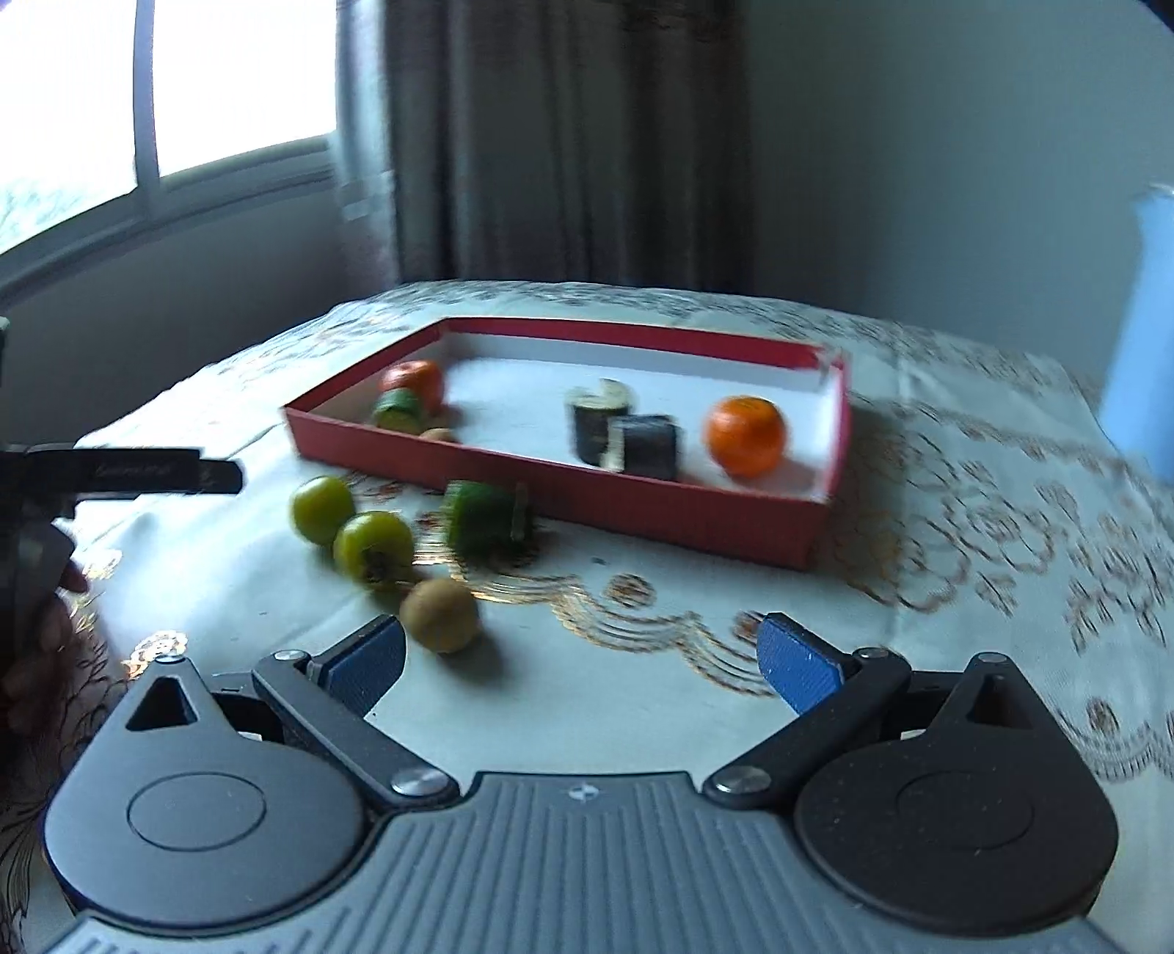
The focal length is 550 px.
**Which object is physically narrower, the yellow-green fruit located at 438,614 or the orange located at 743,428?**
the yellow-green fruit

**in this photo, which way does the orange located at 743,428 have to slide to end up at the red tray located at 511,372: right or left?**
left

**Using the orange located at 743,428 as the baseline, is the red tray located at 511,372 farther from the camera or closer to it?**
farther

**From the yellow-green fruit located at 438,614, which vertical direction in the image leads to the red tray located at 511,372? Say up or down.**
up

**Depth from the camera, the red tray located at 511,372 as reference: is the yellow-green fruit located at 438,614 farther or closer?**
closer

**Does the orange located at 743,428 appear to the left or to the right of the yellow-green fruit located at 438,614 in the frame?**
right

